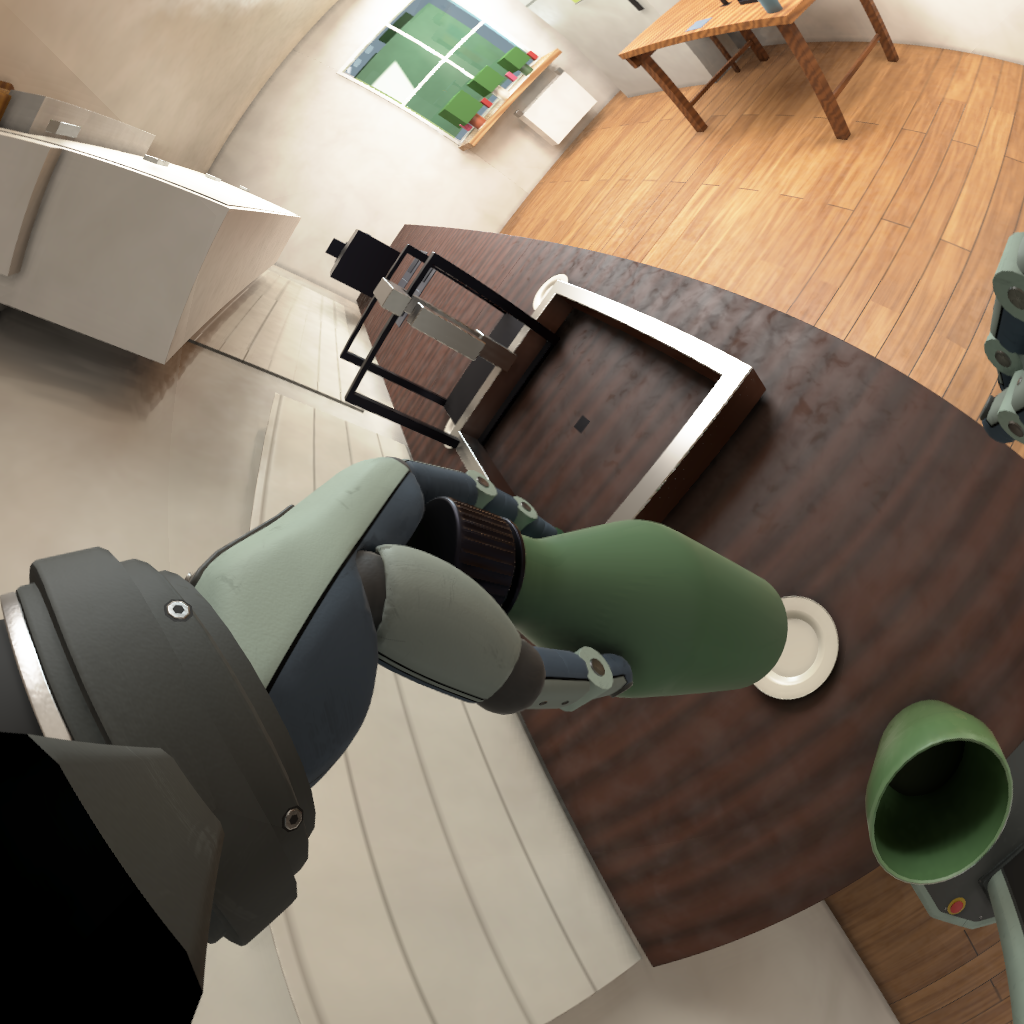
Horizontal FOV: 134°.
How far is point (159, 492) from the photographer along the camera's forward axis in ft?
2.081

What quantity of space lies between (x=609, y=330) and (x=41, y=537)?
1027 mm

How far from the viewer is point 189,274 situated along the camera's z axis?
1.977 ft

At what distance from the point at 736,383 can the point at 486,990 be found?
2.364 ft

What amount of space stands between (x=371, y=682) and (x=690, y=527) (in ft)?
1.707

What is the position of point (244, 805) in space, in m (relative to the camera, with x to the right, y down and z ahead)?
(-0.029, 0.031, 0.033)

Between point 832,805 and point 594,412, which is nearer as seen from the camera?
point 832,805

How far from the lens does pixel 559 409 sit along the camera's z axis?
0.786 meters

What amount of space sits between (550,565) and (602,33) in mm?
4338

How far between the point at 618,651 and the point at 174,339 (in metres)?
1.004

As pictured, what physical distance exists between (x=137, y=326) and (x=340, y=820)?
946mm

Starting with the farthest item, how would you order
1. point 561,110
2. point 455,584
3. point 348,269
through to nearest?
point 561,110 → point 348,269 → point 455,584

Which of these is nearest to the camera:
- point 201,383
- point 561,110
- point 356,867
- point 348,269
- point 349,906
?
point 349,906

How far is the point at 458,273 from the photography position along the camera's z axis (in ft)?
2.215

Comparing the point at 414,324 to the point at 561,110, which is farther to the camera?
the point at 561,110

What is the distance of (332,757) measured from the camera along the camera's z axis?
6.0 centimetres

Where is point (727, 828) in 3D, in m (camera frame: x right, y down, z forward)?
(0.241, 0.354, 0.358)

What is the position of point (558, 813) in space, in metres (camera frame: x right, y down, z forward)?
(0.065, 0.424, 0.513)

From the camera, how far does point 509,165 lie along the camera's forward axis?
319.5 centimetres

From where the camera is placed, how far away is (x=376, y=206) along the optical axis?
305.7 cm

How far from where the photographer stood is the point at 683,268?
5.908 feet

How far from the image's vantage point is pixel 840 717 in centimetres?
31.9

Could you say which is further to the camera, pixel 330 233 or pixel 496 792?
pixel 330 233
